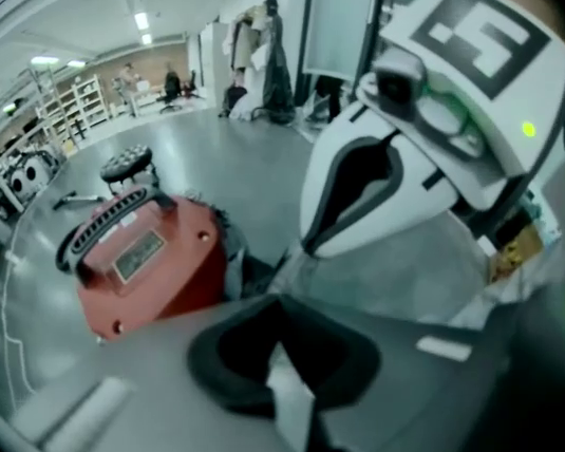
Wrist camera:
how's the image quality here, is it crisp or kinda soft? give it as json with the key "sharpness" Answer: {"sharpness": "soft"}
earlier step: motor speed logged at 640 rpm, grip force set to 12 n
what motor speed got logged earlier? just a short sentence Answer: the motor speed was logged at 640 rpm.
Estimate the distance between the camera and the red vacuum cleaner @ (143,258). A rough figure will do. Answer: Looking through the camera, the red vacuum cleaner @ (143,258) is about 0.14 m away.
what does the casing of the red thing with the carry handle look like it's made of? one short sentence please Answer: it looks like it's made of hard plastic.
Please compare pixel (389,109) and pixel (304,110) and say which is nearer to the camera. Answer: The nearer to the camera, of pixel (389,109) and pixel (304,110), is pixel (389,109).
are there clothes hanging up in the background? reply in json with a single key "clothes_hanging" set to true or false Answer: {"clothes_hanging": true}
